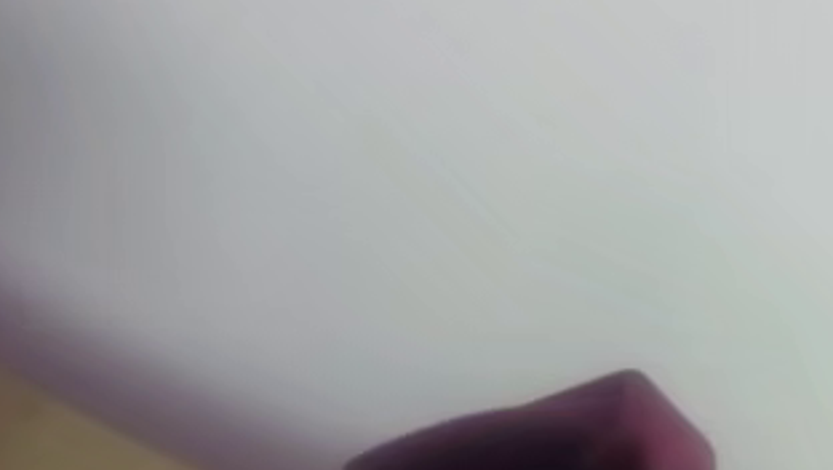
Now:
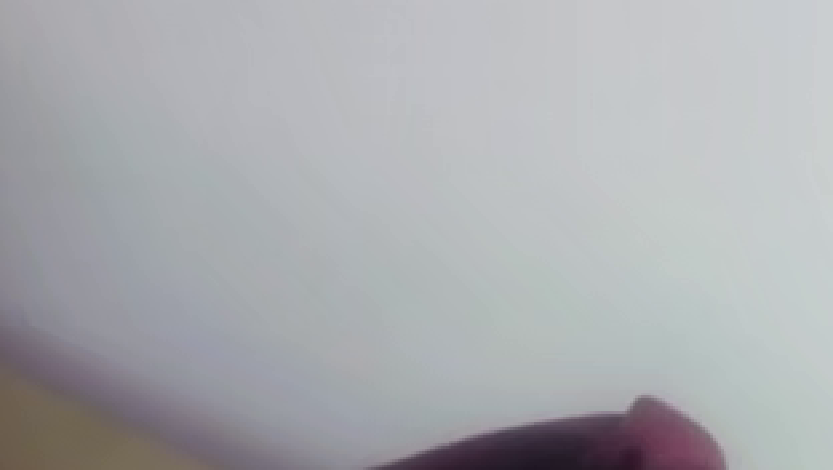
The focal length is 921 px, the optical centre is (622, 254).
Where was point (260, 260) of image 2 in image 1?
[223, 172]
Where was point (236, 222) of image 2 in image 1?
[193, 123]
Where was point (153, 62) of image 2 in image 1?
out of view
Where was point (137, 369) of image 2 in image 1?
[75, 304]
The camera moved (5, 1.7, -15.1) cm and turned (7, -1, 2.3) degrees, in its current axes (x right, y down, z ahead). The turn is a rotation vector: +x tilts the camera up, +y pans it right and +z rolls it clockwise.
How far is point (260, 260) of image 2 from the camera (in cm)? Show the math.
Same point in image 1: (223, 172)
Lens distortion: too large to triangulate
Estimated depth ≈ 61.9 cm
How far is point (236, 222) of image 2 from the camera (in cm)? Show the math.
Same point in image 1: (193, 123)
Lens distortion: too large to triangulate
Estimated depth ≈ 61.1 cm
